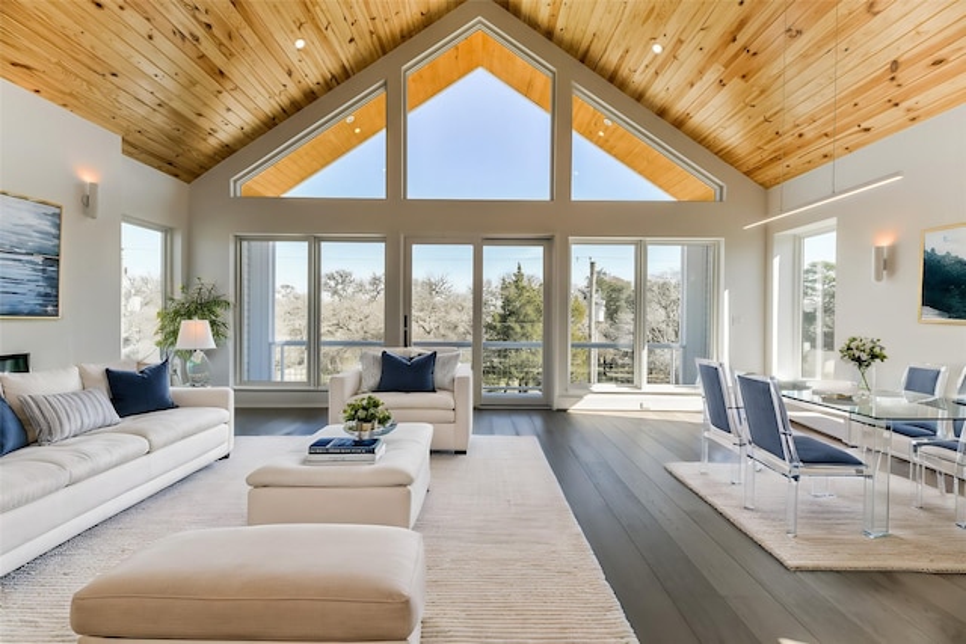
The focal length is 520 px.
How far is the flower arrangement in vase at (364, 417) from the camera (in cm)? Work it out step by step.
Endpoints: (342, 416), (392, 416)
True span ≈ 31.0 cm
Span in the image = 392 - 342 = 50 px
Depth = focal length · true span / span in the image = 520 · 31.0 / 50 = 322.4 cm
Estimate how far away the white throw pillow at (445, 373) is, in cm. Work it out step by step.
Endpoints: (449, 350), (441, 390)
True span ≈ 39.4 cm
Span in the image = √((449 - 441)² + (390 - 350)²) = 41 px
Depth = focal length · true span / span in the image = 520 · 39.4 / 41 = 499.7 cm
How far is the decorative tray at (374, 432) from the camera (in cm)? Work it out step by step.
Endpoints: (342, 429), (397, 426)
True span ≈ 34.3 cm
Span in the image = √((397 - 342)² + (429 - 426)²) = 55 px
Depth = focal length · true span / span in the image = 520 · 34.3 / 55 = 324.3 cm
